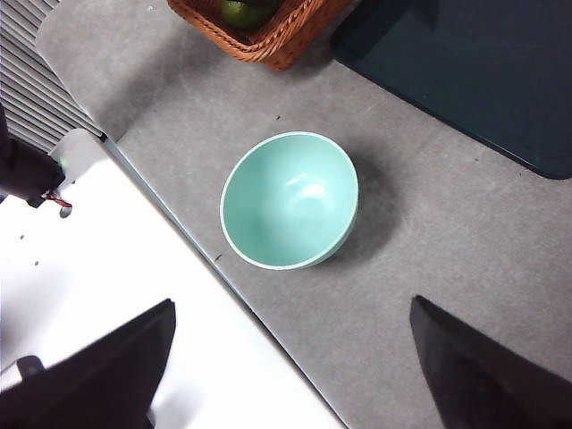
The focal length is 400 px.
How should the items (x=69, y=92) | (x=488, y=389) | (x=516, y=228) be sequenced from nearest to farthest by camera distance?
(x=488, y=389) < (x=516, y=228) < (x=69, y=92)

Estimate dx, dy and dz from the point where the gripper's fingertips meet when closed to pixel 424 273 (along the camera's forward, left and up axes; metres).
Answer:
(0.198, -0.103, -0.019)

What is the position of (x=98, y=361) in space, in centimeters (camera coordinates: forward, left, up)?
(8.5, 4.1, -3.1)

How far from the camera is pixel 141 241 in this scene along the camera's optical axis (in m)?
0.429

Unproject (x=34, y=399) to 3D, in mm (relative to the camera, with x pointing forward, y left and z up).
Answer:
(71, 46, -33)

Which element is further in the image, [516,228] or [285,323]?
[285,323]

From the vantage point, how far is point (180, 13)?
0.442m

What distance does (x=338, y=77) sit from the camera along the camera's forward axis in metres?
0.414

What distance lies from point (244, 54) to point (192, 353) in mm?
282

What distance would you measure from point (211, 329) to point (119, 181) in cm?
21.7

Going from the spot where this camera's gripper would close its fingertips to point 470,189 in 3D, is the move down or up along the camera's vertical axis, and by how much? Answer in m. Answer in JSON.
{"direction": "up", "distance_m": 0.049}

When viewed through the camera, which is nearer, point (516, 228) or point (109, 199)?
point (516, 228)

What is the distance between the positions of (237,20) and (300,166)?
0.206 m

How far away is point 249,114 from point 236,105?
0.076 feet

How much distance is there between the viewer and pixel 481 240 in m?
0.315

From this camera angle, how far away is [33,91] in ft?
3.892

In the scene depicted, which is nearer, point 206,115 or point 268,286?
point 268,286

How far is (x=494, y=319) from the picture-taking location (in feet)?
0.964

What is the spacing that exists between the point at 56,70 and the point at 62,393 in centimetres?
64.9

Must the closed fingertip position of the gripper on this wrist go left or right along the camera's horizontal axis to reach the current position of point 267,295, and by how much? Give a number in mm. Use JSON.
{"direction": "left", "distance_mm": 24}

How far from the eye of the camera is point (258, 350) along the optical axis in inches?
13.67

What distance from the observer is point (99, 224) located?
1.503ft

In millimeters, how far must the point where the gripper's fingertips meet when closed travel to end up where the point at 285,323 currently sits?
235

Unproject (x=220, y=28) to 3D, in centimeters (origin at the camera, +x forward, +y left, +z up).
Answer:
(40.7, 7.3, 18.7)

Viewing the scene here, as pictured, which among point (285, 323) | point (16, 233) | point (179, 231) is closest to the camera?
point (285, 323)

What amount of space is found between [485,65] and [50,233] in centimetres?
49.9

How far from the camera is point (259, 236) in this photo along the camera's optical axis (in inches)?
14.04
